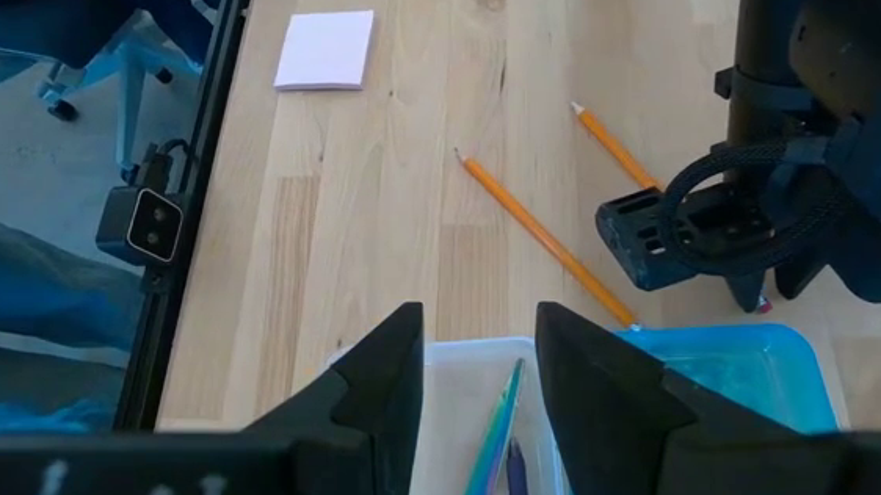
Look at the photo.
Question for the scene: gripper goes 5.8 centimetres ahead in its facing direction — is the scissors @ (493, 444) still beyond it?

yes

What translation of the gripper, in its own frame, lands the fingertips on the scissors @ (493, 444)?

right 2.6 centimetres, down 15.6 centimetres and forward 14.2 centimetres

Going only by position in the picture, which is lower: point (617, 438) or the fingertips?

point (617, 438)

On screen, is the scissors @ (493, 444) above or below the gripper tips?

below

